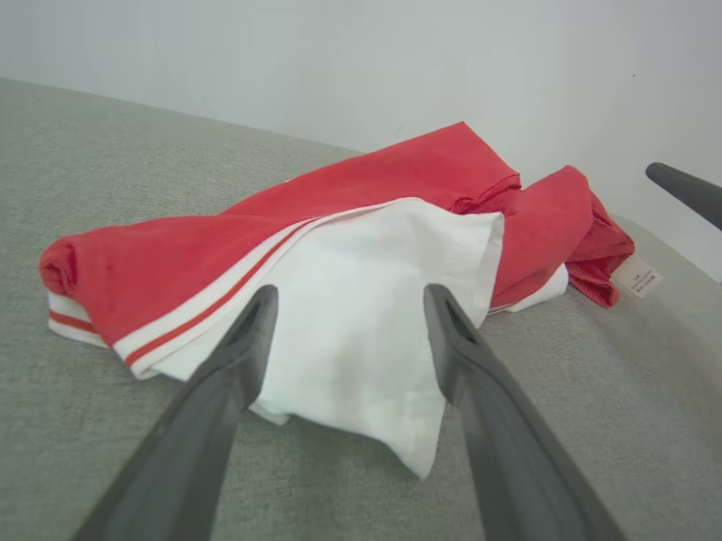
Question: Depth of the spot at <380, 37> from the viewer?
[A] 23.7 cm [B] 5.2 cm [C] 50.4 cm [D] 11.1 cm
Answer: C

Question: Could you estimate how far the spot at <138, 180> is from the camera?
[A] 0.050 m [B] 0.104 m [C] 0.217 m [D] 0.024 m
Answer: C

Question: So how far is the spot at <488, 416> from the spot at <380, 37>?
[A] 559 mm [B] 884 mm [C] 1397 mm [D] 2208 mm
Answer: A

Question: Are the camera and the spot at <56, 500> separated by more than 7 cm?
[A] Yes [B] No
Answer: A

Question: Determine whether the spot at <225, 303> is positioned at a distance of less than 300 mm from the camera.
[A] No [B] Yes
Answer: B

